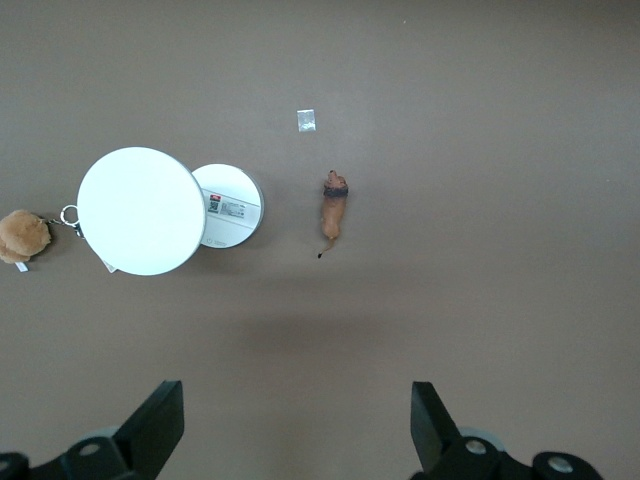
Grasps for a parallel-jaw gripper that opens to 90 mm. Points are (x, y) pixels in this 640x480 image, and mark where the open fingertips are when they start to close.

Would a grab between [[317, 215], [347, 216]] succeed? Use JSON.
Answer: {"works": true}

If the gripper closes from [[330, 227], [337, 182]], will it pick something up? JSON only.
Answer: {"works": false, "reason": "finger_hits_object"}

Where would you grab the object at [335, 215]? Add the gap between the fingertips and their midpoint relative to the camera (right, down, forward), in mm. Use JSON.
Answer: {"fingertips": [[312, 198], [355, 211]], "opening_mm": 62, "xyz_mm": [15, -55, 541]}

